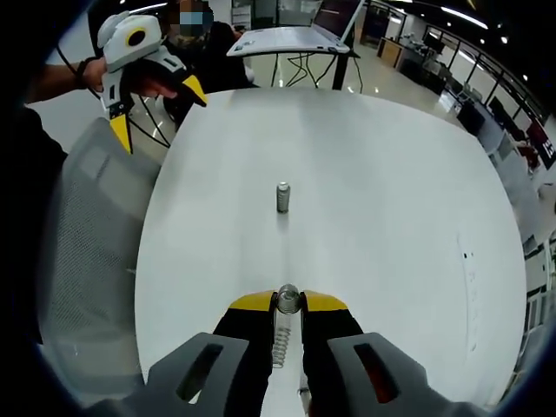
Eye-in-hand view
Of the point at (366, 65) and the point at (180, 288), the one with the larger depth is the point at (366, 65).
From the look of it, the point at (205, 145) is 311 millimeters from the camera.
Given the point at (382, 131) and the point at (373, 259), the farther one from the lens is the point at (382, 131).
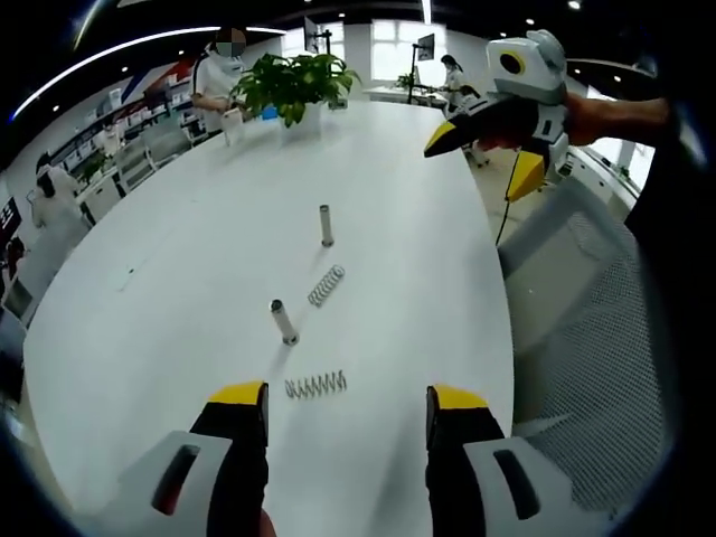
Of the point at (290, 138) and the point at (388, 459), the one with the larger depth is the point at (290, 138).
From the look of it, the point at (330, 160) is 520 millimeters from the camera.
Given the point at (352, 107) and the point at (416, 460), the farther one from the lens is the point at (352, 107).
